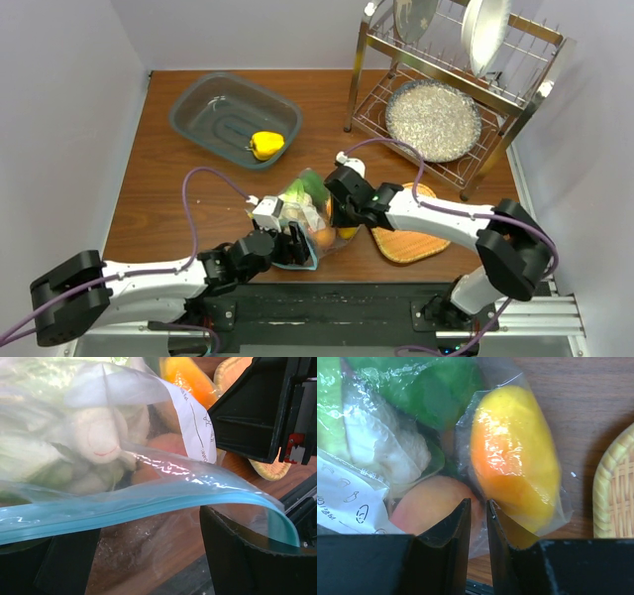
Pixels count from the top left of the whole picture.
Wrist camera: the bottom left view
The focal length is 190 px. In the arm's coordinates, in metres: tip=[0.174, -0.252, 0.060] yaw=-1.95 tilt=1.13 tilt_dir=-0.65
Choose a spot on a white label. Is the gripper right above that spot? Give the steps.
White label: pixel (195, 427)
Going straight down, the gripper lands at: (150, 509)
Gap right in the picture ≈ 0.015 m
Gap up in the picture ≈ 0.056 m
Picture right, in the arm's axes = (cos(yaw), sin(yaw)) = (cos(-1.95), sin(-1.95)) = (-0.370, -0.929)
Picture up, in the arm's axes = (-sin(yaw), cos(yaw)) = (0.929, -0.370)
Move = gap right · picture right + gap up · picture up = 0.015 · (-0.370, -0.929) + 0.056 · (0.929, -0.370) = (0.046, -0.035) m
New position = tip + move = (0.174, -0.252) + (0.046, -0.035) = (0.220, -0.287) m
Distance to move = √(0.046² + (-0.035)²) = 0.058 m
Lined up (within 0.02 m)? 0.058 ≥ 0.02, so no
